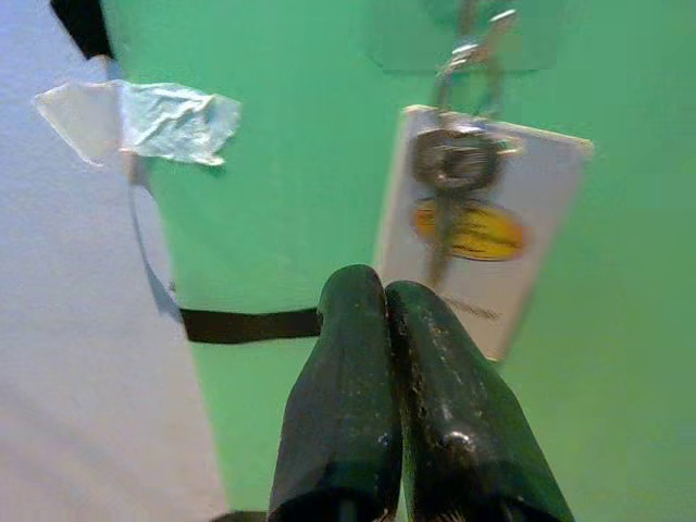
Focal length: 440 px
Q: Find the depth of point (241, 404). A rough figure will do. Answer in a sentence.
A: The depth is 21 cm.
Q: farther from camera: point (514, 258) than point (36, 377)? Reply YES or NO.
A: NO
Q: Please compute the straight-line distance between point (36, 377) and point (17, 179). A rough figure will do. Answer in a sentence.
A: I'd say 11 cm.
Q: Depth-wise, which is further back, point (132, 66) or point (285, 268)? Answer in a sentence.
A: I think point (285, 268).
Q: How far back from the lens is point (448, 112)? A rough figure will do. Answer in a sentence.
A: It's roughly 13 cm from the lens.
